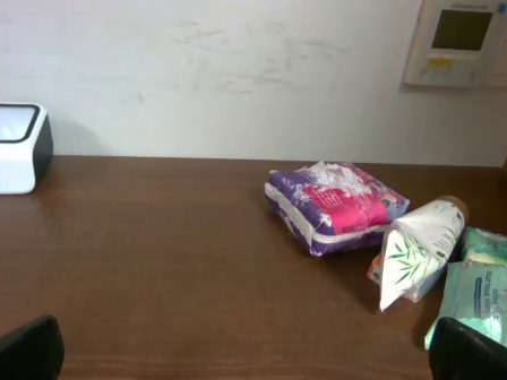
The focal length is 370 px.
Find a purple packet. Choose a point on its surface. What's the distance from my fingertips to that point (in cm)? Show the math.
Where the fingertips would meet: at (241, 337), depth ≈ 9.5 cm
Purple packet: at (337, 207), depth ≈ 38.5 cm
Ahead = object depth - fingertip depth = 38.5 - 9.5 = 29.0 cm
Right of the fingertips ≈ 10.0 cm
Down from the fingertips ≈ -2.9 cm
Straight-line distance = √(ahead² + right² + down²) = √(29.0² + 10.0² + (-2.9)²) = 30.8 cm
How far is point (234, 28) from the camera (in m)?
0.55
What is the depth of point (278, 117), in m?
0.62
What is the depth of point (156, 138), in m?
0.61
